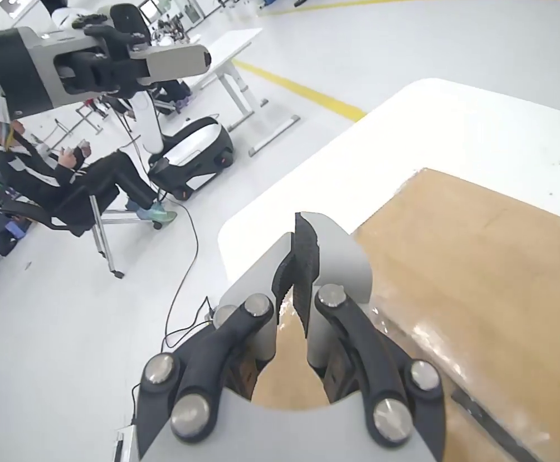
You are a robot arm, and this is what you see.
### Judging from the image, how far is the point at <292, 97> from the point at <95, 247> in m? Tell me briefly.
That's roughly 2.24 metres.

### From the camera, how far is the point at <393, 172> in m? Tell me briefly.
About 0.45 metres from the camera.

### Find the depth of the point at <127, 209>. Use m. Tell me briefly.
I'd say 2.14 metres.

